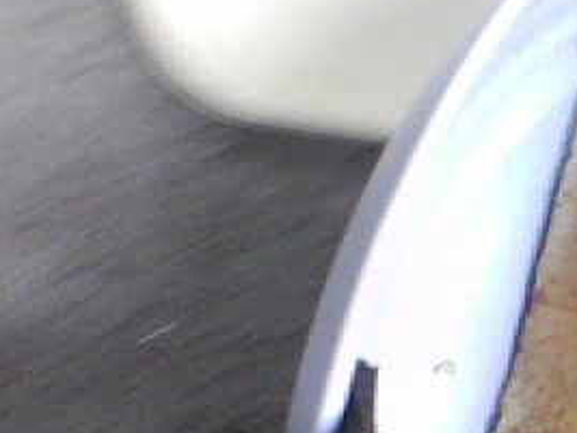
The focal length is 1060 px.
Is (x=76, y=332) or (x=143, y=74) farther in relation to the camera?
(x=143, y=74)

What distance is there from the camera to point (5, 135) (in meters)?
0.218

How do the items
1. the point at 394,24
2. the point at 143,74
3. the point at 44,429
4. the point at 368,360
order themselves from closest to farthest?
the point at 368,360 < the point at 44,429 < the point at 143,74 < the point at 394,24

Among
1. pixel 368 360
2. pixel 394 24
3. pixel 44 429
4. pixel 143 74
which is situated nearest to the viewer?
pixel 368 360

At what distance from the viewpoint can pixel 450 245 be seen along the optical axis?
161 mm

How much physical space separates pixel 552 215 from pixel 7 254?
0.107 meters

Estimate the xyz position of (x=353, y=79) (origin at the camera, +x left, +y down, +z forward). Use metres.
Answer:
(-0.016, -0.034, 0.262)

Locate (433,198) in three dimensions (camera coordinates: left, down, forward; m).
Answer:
(-0.021, -0.003, 0.156)

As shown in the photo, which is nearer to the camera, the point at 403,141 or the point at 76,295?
the point at 403,141

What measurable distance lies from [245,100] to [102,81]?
0.109ft

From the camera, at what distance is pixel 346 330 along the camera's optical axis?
0.369 ft

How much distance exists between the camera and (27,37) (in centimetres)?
22.5

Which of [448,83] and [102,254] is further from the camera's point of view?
[102,254]

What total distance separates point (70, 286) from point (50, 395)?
0.022 m

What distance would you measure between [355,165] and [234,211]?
0.037 metres

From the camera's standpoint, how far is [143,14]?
0.238 metres

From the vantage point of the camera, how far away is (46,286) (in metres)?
0.215

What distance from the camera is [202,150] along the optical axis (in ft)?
0.788

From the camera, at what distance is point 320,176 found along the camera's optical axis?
0.255 meters

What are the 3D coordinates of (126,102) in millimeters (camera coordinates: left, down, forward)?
(35, -25, 233)

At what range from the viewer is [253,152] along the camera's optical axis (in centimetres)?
24.7

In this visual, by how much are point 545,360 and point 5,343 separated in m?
0.105

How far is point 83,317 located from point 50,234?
1.8 centimetres
